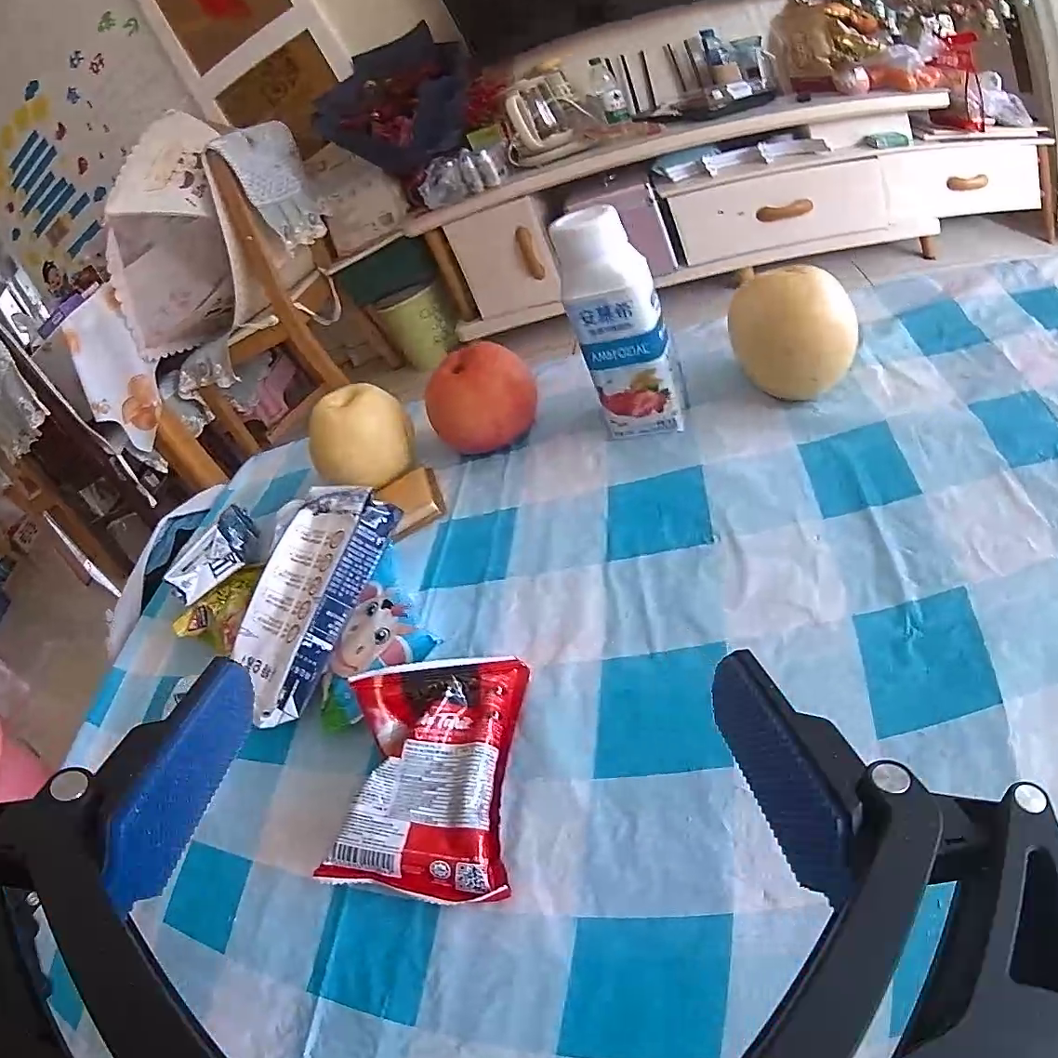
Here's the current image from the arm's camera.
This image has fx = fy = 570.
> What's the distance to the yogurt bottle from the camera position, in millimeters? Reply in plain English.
Close to 281 millimeters.
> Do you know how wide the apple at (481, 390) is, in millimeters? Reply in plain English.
About 75 millimeters across.
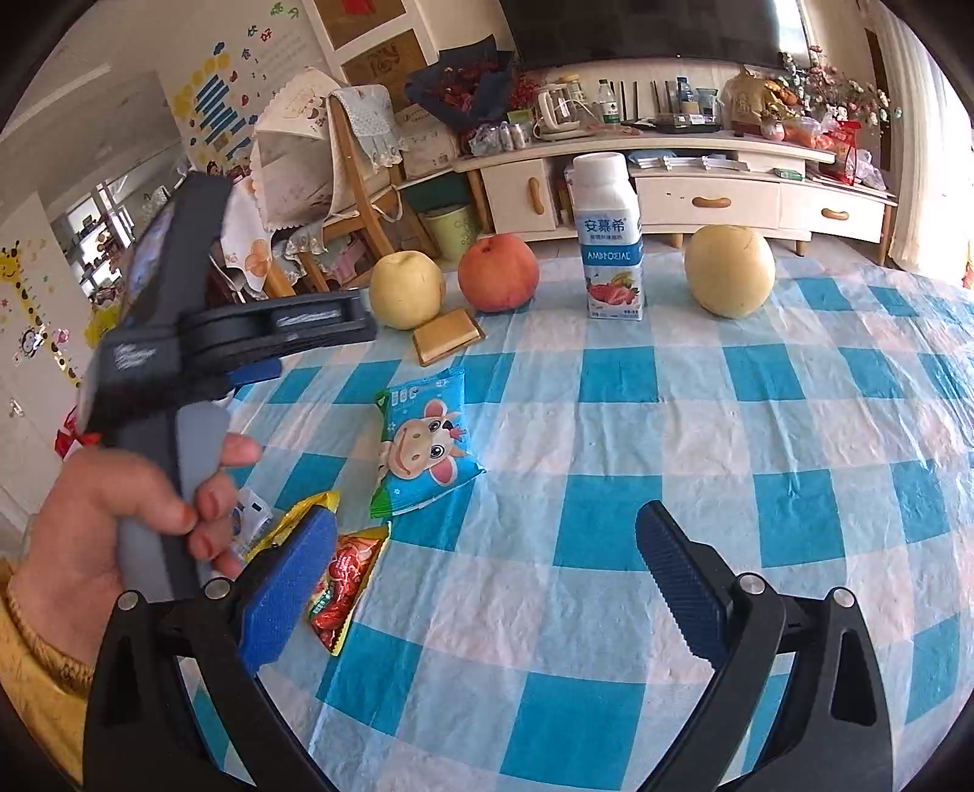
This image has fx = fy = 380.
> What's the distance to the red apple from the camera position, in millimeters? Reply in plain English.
Close to 314 millimeters.
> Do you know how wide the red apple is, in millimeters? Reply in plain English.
About 75 millimeters across.
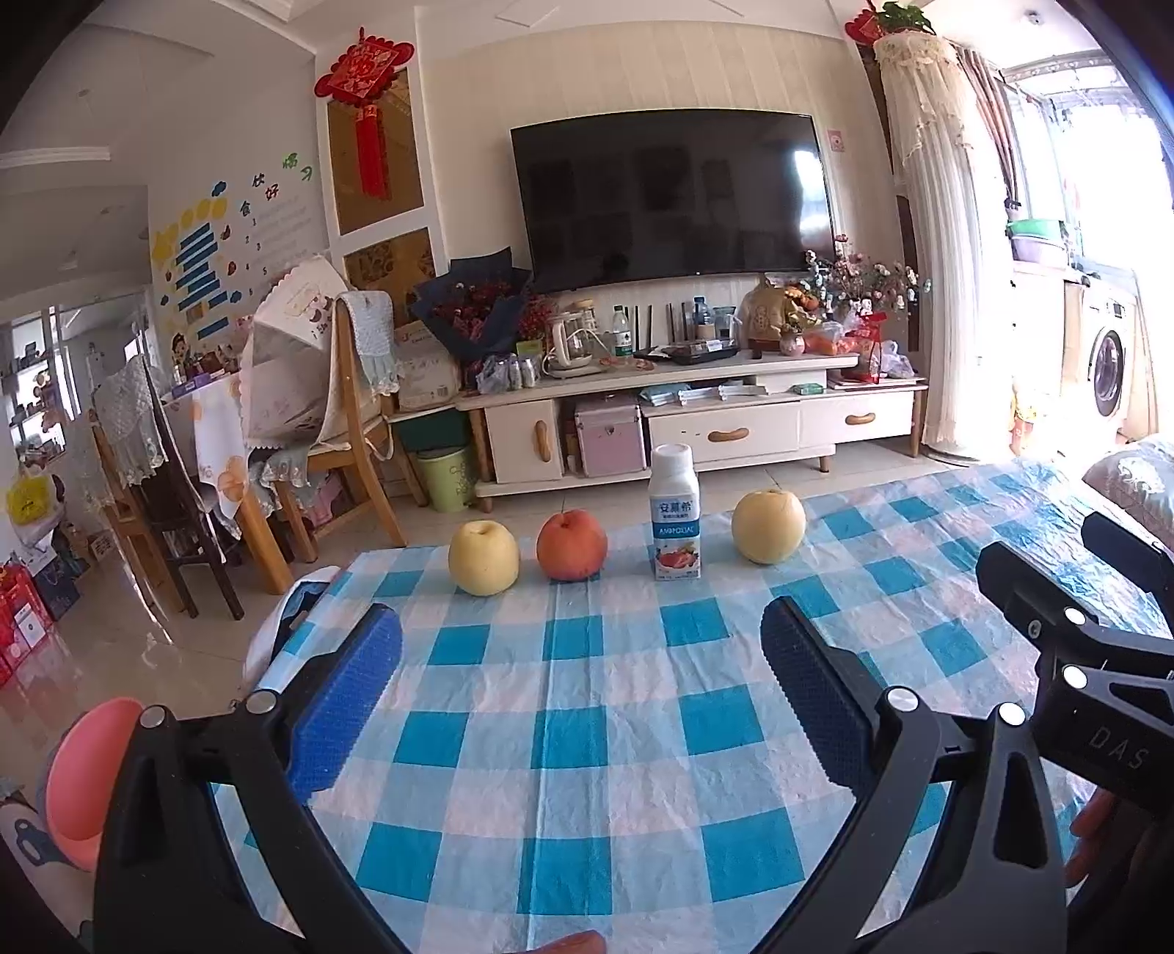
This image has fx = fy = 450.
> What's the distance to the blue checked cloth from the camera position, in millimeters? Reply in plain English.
Close to 274 millimeters.
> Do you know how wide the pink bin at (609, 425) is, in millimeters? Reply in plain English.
About 207 millimeters across.
